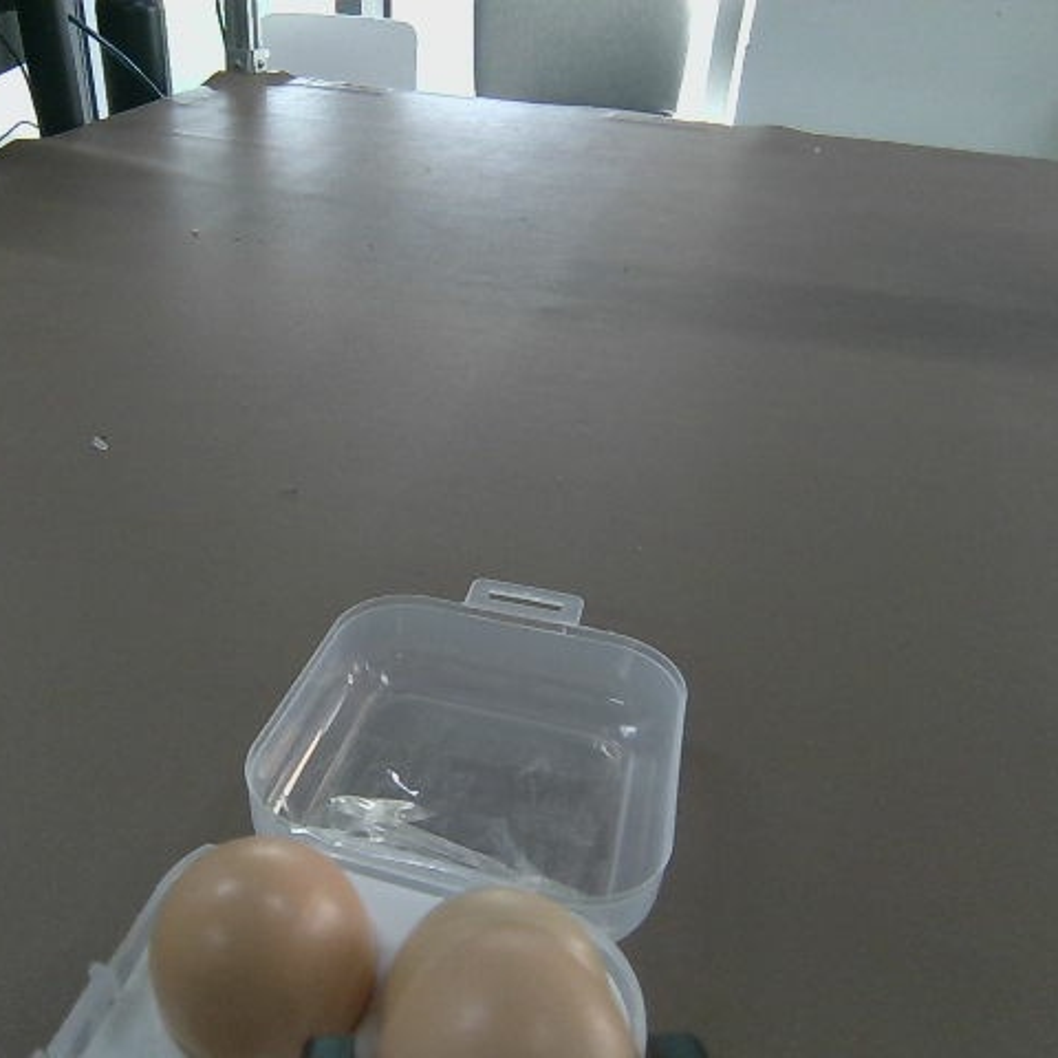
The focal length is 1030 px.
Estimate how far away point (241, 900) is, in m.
0.18
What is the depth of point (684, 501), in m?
0.41
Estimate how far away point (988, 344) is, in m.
0.56
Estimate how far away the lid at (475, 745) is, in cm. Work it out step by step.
Physical size ≈ 10.5 cm
Endpoints: (285, 697), (678, 796)
Size in pixels = √((678 − 285)² + (796 − 697)²) = 405 px
Distance from the camera = focal length × physical size / size in pixels = 1030 × 10.5 / 405 = 26.7 cm
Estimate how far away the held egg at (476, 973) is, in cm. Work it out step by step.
Physical size ≈ 3.9 cm
Endpoints: (389, 973), (607, 973)
Size in pixels = 607 − 389 = 218 px
Distance from the camera = focal length × physical size / size in pixels = 1030 × 3.9 / 218 = 18.4 cm
